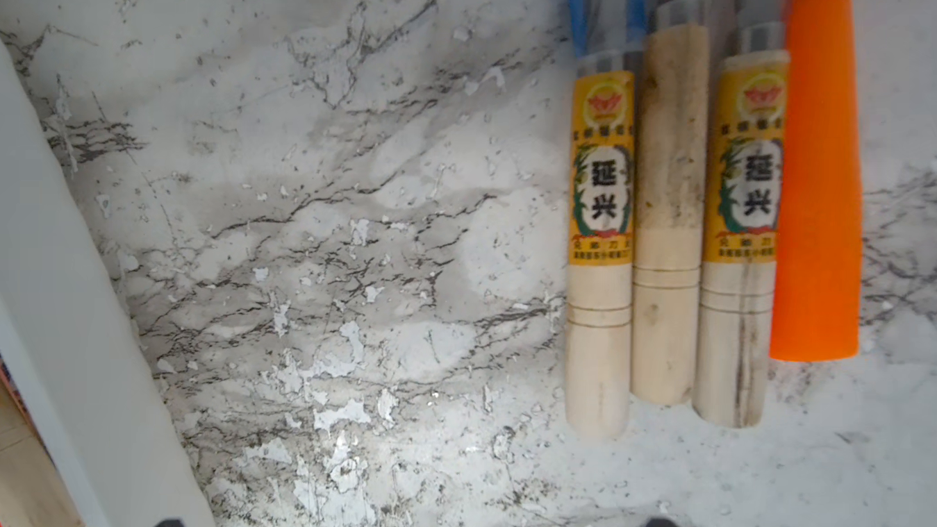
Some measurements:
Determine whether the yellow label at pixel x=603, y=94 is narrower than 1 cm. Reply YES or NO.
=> NO
